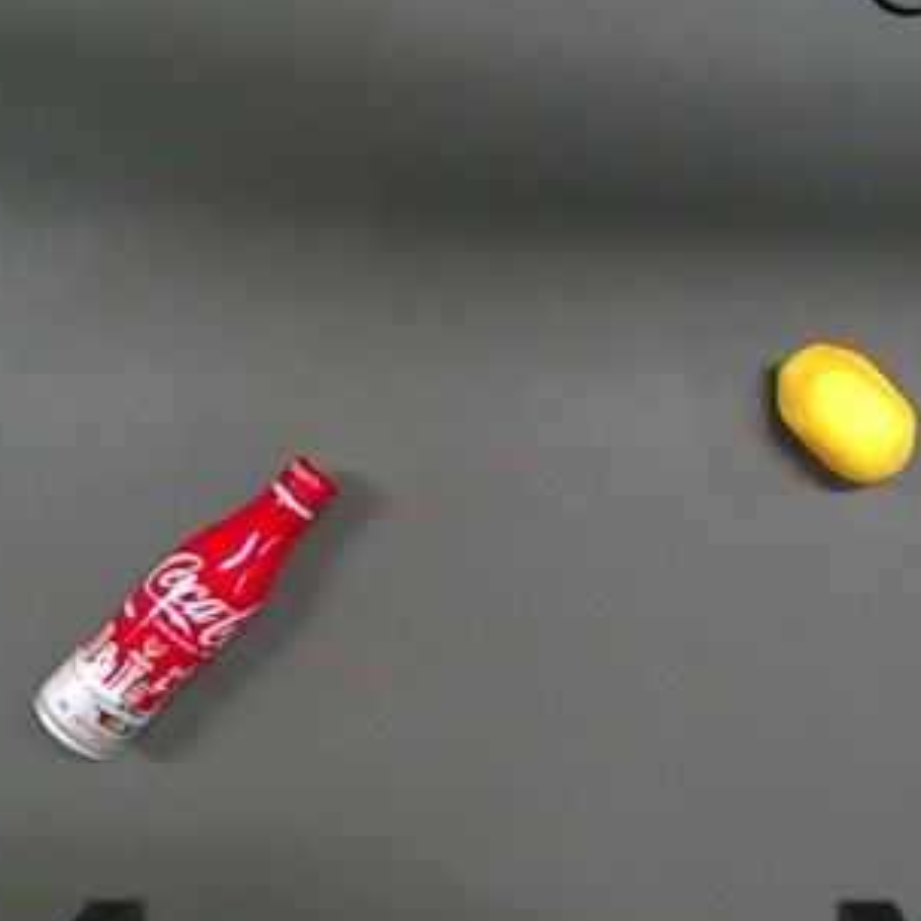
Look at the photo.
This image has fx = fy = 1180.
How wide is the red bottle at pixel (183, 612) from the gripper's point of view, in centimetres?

5.2 cm

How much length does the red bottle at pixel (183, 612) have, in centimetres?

19.8 cm

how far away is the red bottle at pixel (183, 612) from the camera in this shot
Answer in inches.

23.0 in

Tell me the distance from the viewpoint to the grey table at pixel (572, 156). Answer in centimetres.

64.3 cm

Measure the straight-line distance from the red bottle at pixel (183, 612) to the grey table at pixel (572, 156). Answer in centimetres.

32.0 cm

